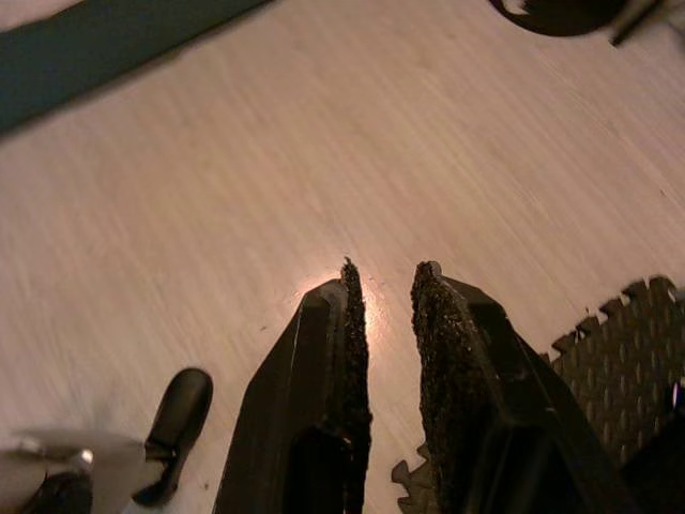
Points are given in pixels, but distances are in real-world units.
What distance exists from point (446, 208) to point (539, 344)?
0.267 metres

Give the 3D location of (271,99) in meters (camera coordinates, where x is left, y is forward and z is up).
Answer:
(0.135, 0.817, 0.290)

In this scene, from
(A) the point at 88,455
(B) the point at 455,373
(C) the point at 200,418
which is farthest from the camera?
(C) the point at 200,418

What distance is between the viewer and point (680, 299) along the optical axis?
694 millimetres

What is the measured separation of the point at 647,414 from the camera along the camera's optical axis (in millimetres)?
615

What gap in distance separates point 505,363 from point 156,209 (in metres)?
0.749

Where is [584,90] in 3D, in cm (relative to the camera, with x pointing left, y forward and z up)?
(-48.2, 85.2, 32.1)

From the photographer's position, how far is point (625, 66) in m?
0.872

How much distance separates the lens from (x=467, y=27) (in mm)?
888

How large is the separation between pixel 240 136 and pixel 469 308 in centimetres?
77.0

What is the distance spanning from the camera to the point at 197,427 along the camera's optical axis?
59.2cm

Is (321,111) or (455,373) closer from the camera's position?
(455,373)

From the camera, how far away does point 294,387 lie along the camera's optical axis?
0.066 metres

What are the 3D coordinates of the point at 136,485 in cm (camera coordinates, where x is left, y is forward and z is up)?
(24.0, 50.1, -27.2)

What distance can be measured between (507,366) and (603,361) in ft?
2.306

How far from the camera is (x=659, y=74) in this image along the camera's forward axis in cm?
86.9

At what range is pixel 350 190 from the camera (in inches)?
29.66

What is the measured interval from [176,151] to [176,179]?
0.059 meters

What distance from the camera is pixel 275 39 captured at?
86.9 cm

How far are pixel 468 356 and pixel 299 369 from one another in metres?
0.027

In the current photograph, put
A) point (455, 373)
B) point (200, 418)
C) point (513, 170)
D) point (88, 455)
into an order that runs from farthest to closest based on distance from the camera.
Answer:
point (513, 170) → point (200, 418) → point (88, 455) → point (455, 373)

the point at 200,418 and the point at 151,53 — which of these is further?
the point at 151,53

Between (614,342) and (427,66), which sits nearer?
(614,342)
